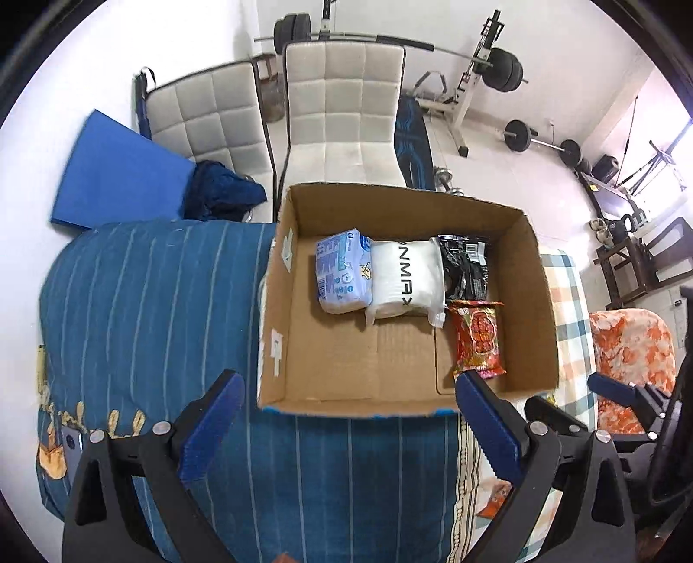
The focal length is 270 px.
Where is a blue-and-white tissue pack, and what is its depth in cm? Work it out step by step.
Location: (342, 257)
Opposite edges: (342, 232), (344, 312)
Size in pixels = √((344 − 342)² + (312 − 232)²) = 80 px
Physical size ≈ 9.8 cm
Depth = focal length × physical size ÷ size in pixels = 270 × 9.8 ÷ 80 = 33.1 cm
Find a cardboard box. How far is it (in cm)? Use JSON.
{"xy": [321, 364], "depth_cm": 32.9}
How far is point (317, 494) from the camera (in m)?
0.272
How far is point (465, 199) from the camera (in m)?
0.304
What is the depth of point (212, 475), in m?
0.264
